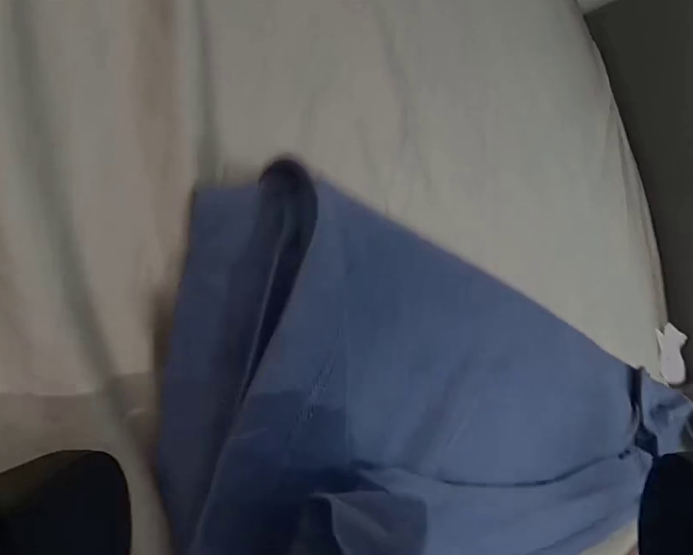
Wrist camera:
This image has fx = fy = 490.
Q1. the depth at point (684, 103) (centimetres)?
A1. 102.8 centimetres from the camera.

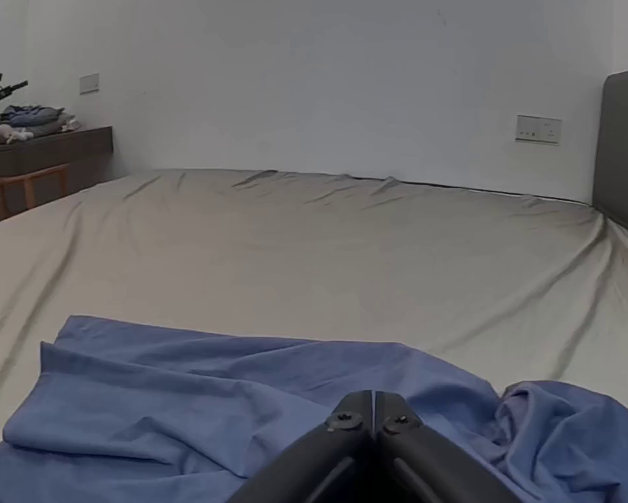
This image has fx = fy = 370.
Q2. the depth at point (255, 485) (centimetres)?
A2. 6.7 centimetres from the camera.

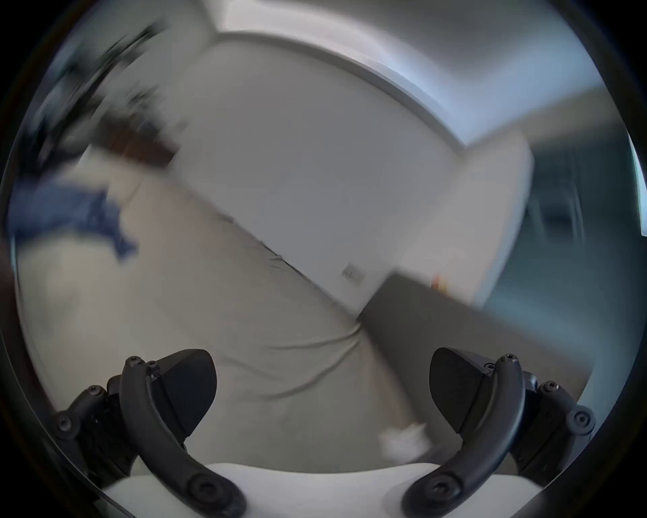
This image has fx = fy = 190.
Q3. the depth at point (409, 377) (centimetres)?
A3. 66.5 centimetres from the camera.

